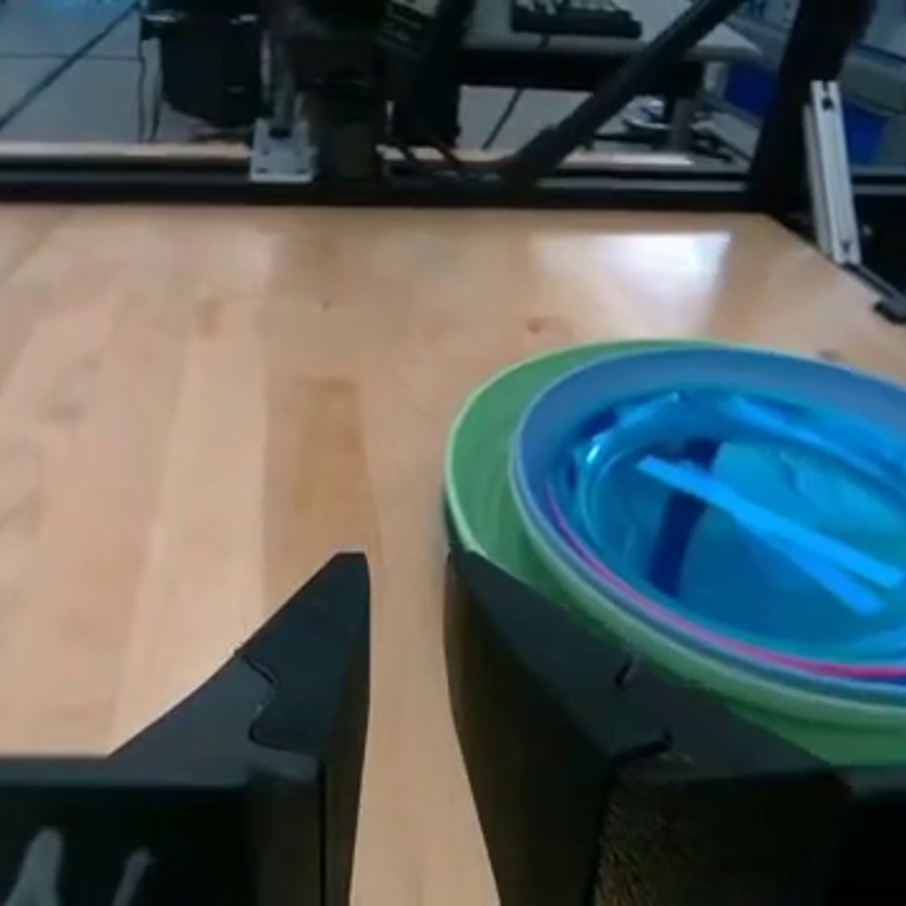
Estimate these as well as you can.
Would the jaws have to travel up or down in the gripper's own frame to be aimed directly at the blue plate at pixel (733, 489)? down
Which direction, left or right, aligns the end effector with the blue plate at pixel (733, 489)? right
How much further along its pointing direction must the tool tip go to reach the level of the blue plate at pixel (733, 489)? 0.207 m
